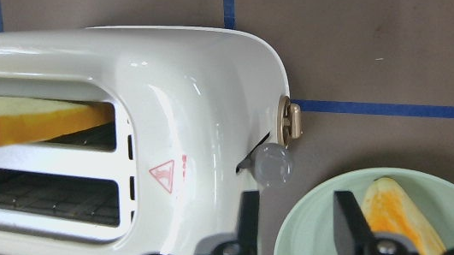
Q: In your own frame, how far and which ways do you need to move to touch the bread slice seen at (20, 119)?
A) right by 0.116 m, then down by 0.038 m, then forward by 0.010 m
B) right by 0.116 m, then up by 0.038 m, then forward by 0.010 m
C) left by 0.116 m, then up by 0.038 m, then forward by 0.010 m
D) left by 0.116 m, then down by 0.038 m, then forward by 0.010 m
A: C) left by 0.116 m, then up by 0.038 m, then forward by 0.010 m
Q: Identify whether the white two-slot toaster is left or right of the gripper in the image.
A) left
B) right
A: A) left
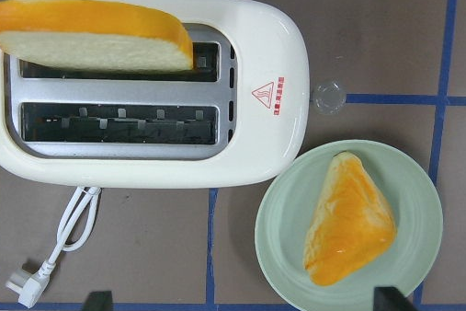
Q: Identify whether the bread slice seen at (352, 228) is left or right of the gripper in the image.
A) left
B) right
A: B) right
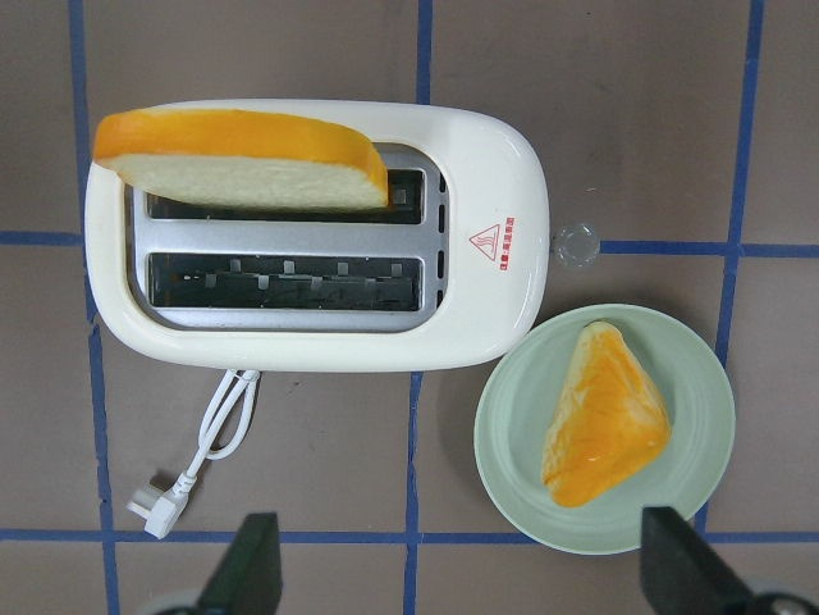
Q: Identify whether the bread slice seen at (609, 428) is left or right of the gripper in the image.
A) right
B) left
A: A) right
